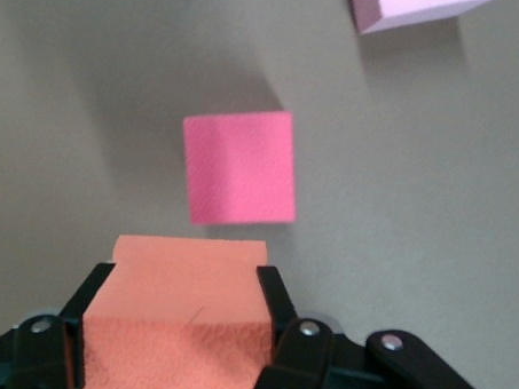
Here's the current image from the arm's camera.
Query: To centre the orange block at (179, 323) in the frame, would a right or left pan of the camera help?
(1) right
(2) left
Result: (2) left
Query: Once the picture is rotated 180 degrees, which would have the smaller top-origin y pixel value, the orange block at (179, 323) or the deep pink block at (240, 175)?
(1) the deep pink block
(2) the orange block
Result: (2) the orange block
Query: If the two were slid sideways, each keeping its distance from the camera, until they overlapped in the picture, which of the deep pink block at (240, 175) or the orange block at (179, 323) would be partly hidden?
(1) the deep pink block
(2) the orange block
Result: (1) the deep pink block
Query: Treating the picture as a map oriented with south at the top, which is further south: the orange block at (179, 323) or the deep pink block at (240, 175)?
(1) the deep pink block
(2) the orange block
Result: (1) the deep pink block
